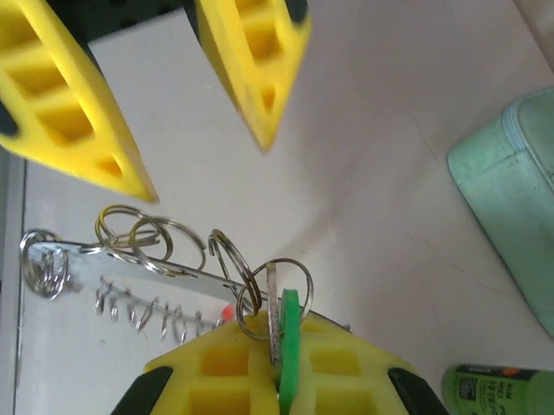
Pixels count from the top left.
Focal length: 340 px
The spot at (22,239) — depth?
0.259 m
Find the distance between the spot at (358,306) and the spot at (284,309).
0.262 m
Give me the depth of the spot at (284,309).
0.070 m
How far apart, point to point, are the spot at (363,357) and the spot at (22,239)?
0.286 m
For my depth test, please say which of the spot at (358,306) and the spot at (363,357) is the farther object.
The spot at (358,306)
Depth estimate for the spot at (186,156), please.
0.322 m
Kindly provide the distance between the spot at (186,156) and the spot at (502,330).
0.358 m
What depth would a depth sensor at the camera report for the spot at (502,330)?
0.340 m
